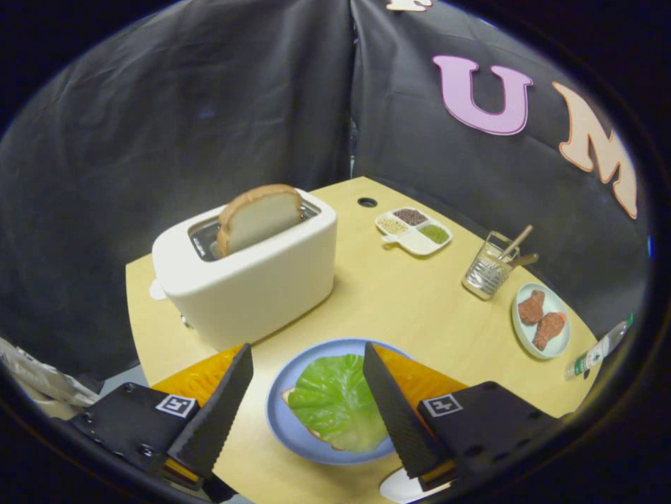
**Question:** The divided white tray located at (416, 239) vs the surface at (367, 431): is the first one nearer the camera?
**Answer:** no

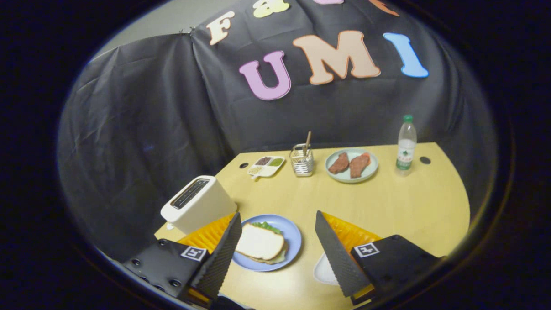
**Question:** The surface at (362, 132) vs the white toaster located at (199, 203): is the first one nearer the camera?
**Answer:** no

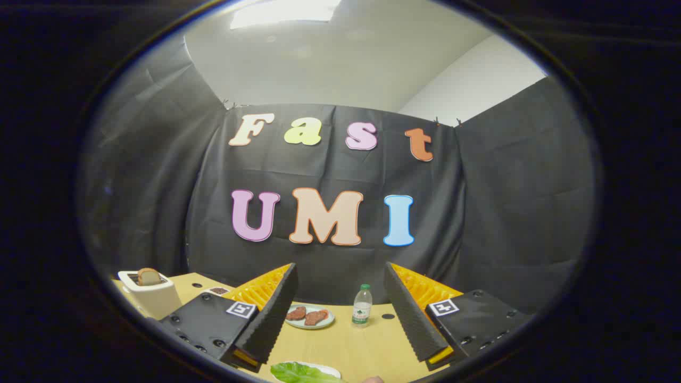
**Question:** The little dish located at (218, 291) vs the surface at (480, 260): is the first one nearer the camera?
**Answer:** yes

